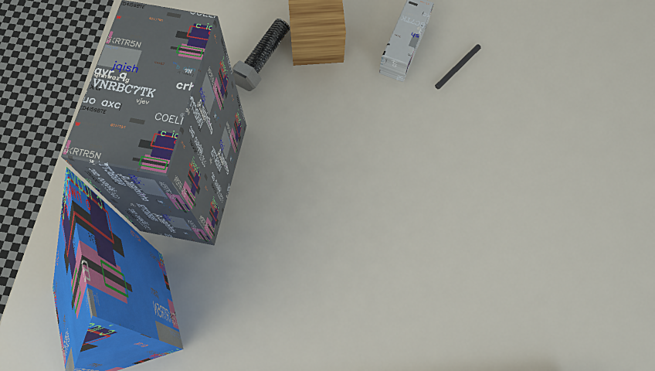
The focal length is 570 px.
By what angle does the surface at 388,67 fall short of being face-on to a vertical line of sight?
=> 90°
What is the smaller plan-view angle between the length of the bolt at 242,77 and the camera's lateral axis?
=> 60°
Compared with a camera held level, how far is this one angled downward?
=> 69°
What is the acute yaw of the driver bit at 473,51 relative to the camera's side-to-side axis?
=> 46°
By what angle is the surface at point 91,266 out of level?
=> 90°
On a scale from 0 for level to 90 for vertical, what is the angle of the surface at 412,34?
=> 0°
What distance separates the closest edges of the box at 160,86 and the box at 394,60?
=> 10 cm
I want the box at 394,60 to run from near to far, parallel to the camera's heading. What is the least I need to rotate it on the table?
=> 20°
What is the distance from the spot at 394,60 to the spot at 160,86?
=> 17 cm
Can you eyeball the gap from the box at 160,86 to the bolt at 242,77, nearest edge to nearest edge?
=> 2 cm
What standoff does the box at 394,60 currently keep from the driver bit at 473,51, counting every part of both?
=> 2 cm
